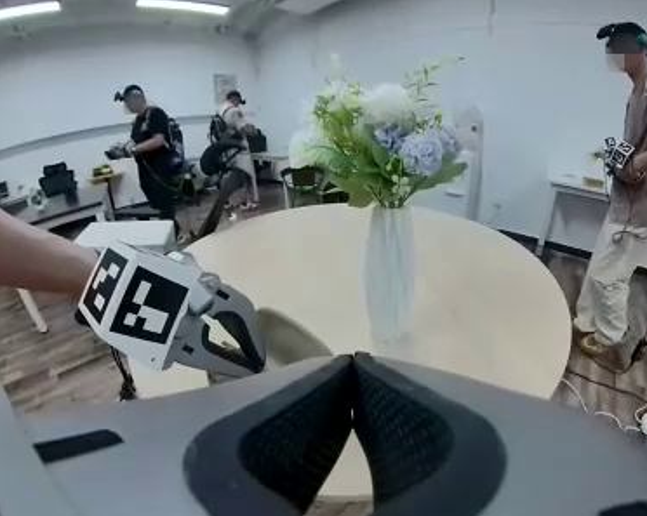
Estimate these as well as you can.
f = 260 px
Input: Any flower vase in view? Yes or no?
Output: Yes.
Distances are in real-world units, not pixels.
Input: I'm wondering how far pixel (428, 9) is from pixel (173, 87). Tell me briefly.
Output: Pixel (173, 87) and pixel (428, 9) sit about 3.81 meters from each other.
